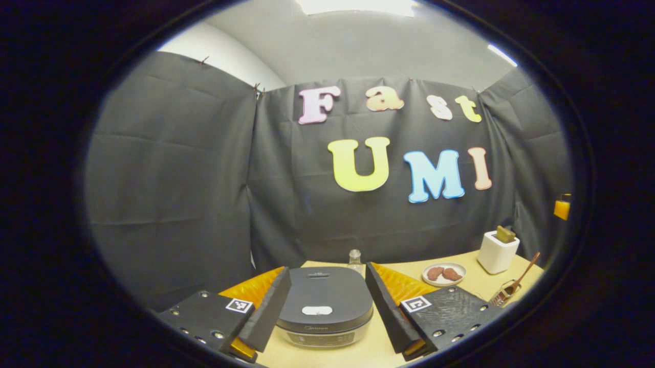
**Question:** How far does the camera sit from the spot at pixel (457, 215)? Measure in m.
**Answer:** The depth is 0.725 meters.

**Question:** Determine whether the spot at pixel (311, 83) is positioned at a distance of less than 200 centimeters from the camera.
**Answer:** yes

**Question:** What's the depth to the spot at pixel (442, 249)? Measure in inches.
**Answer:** It's roughly 28.1 inches from the lens.

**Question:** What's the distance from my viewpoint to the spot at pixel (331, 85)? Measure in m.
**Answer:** About 1.059 meters.

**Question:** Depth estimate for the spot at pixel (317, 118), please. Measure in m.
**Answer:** I'd say 1.020 meters.

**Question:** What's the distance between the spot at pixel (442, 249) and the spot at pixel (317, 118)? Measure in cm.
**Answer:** I'd say 123.8 centimeters.

